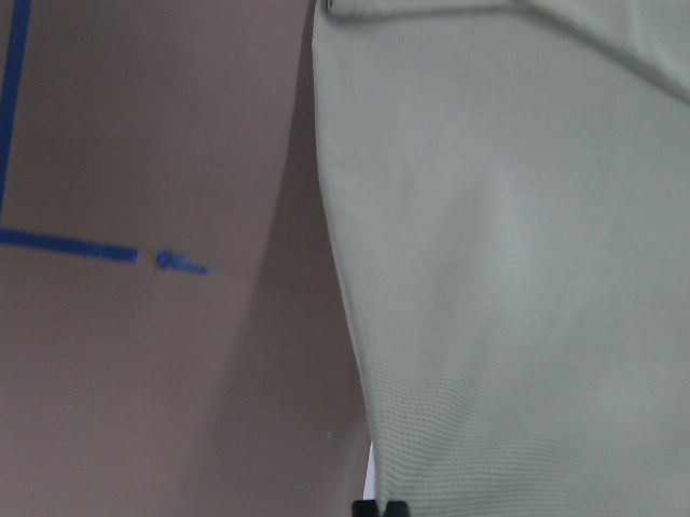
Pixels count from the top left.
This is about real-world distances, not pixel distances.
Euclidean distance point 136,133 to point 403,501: 27.2 cm
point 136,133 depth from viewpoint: 32.3 cm
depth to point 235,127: 32.9 cm
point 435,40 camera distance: 33.9 cm
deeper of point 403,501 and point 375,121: Point 375,121
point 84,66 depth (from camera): 31.7 cm
